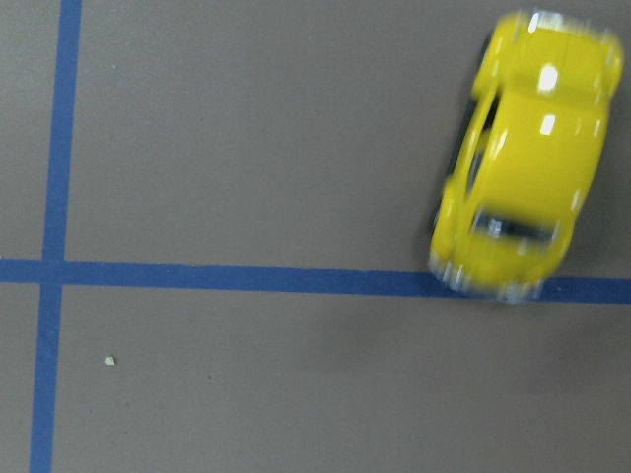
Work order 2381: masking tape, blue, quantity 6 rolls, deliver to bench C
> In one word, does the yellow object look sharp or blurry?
Blurry
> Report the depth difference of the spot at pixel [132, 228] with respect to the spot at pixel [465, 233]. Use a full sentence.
Depth-wise, the spot at pixel [132, 228] exceeds the spot at pixel [465, 233] by 1.5 inches.
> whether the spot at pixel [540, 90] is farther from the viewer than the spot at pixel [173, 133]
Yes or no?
no
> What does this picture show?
A yellow toy car sits on a grey surface marked with crossing blue lines.
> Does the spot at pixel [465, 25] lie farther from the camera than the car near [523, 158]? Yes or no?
yes
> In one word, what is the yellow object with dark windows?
Car
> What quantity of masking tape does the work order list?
The work order lists 6 rolls of masking tape.
